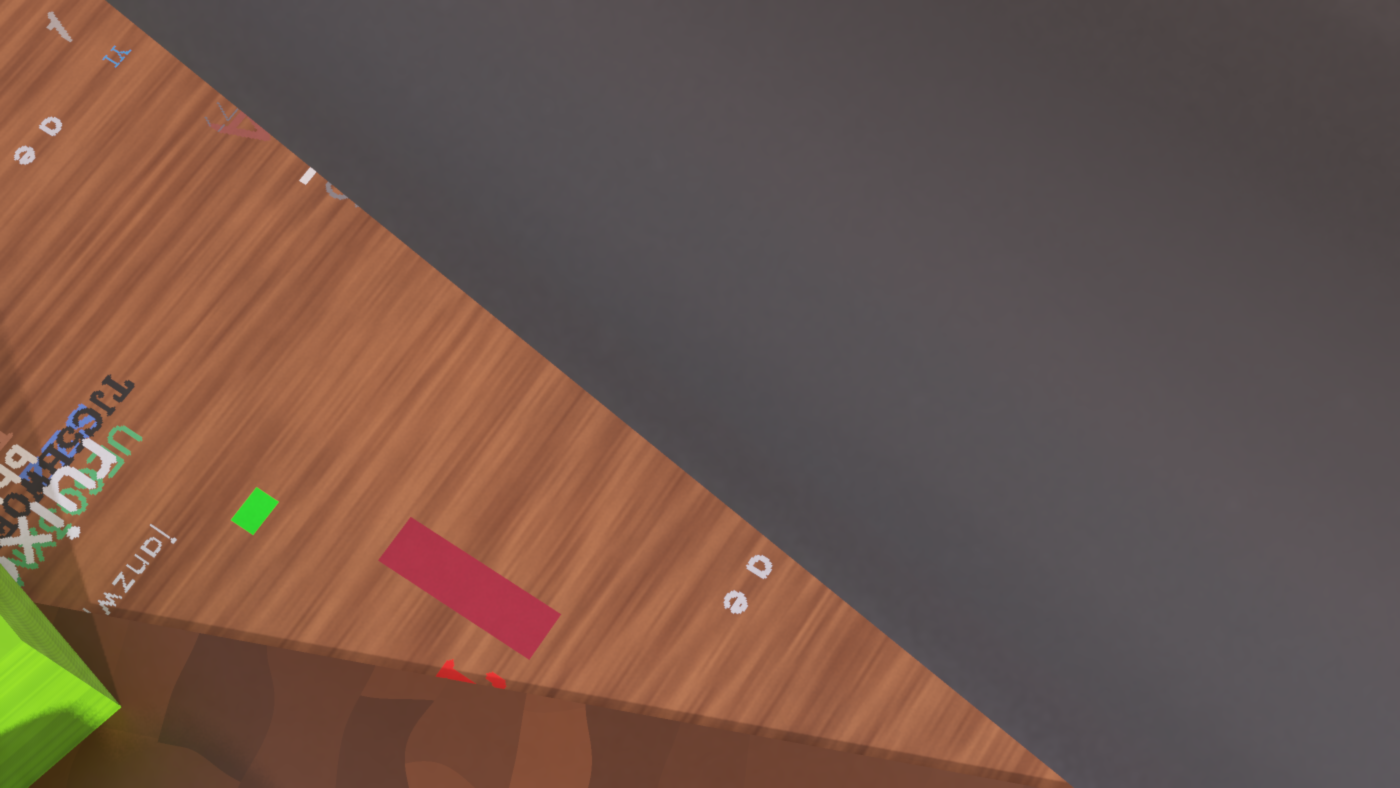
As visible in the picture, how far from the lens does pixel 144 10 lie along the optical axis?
175 mm

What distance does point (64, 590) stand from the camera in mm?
454

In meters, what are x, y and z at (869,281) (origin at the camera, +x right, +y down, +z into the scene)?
(0.012, -0.008, 0.128)

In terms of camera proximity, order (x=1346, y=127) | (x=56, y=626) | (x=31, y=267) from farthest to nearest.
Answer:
1. (x=31, y=267)
2. (x=56, y=626)
3. (x=1346, y=127)

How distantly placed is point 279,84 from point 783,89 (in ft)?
0.180

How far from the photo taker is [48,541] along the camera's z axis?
459mm

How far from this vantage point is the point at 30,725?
0.411 m

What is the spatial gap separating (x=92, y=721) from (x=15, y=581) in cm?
4.5

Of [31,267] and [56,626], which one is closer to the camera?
[56,626]

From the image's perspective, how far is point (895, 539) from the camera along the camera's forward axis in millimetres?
134

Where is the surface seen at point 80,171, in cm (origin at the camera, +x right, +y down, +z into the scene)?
(-17.1, -6.1, 49.9)

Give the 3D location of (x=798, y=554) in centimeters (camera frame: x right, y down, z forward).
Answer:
(0.8, 1.3, 14.7)

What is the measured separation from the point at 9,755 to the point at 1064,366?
0.356 metres

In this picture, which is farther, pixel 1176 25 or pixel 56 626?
pixel 56 626

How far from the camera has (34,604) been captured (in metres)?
0.450

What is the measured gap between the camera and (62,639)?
444 mm

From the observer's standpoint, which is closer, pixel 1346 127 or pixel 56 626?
pixel 1346 127

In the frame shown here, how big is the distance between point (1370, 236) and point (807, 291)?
0.126ft

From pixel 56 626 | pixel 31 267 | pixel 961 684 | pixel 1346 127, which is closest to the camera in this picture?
pixel 1346 127

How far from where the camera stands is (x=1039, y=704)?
134 millimetres

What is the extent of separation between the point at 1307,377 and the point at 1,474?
0.414 metres

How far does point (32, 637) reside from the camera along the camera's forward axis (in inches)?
15.70

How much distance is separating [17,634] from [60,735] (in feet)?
0.178
